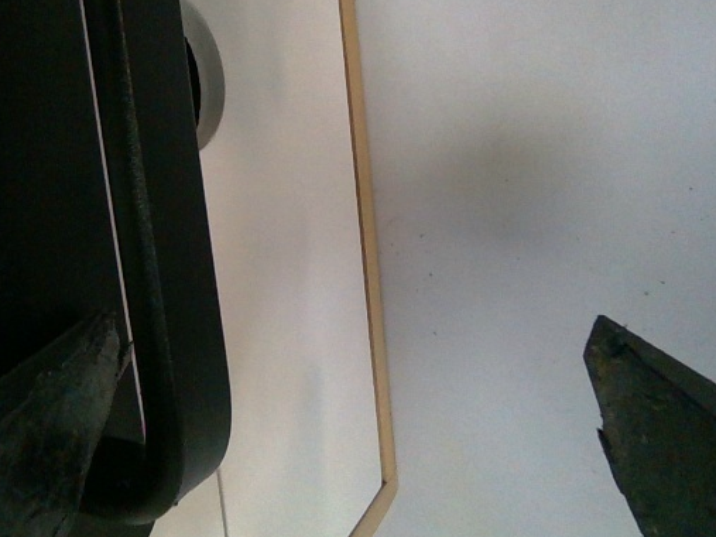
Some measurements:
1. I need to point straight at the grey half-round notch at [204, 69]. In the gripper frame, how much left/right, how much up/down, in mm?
Left by 32 mm and up by 31 mm.
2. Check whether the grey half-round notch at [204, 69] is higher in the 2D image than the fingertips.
Yes.
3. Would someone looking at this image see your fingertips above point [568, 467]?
Yes.
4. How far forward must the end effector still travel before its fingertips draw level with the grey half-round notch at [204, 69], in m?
About 0.059 m.
